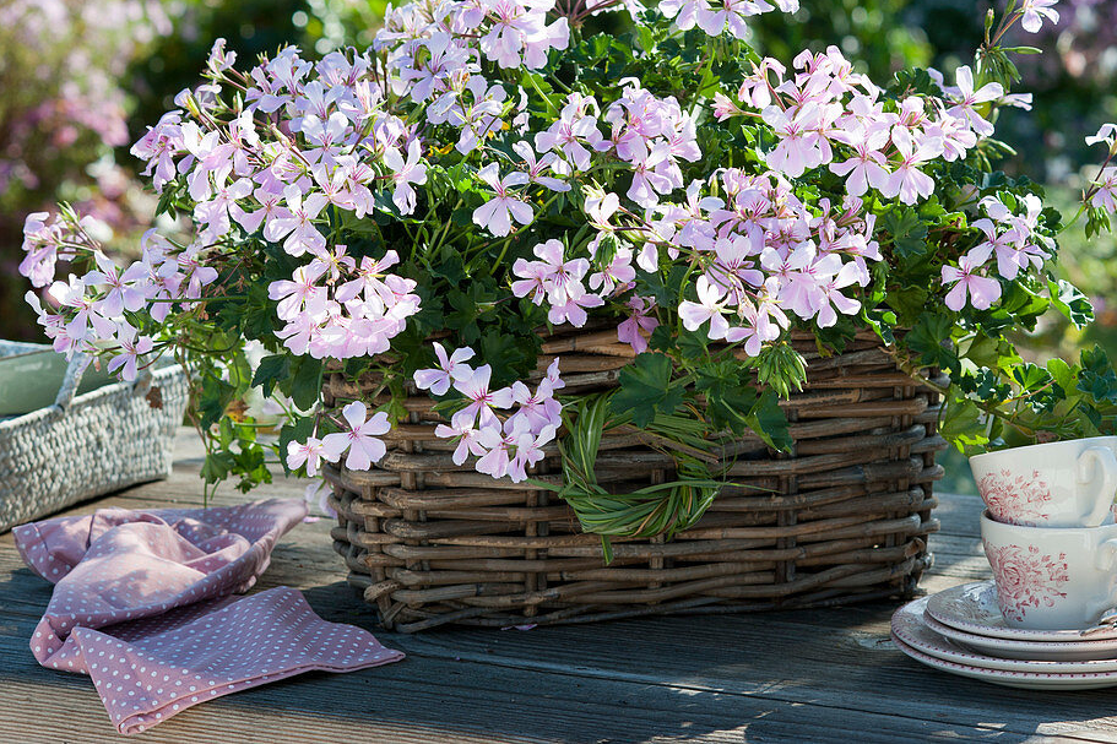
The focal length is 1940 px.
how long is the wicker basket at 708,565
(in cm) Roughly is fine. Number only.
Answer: 38
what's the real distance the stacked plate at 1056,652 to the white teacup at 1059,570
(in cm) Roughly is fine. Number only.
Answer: 5
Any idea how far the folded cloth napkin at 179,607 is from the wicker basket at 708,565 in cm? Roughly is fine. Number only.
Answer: 34
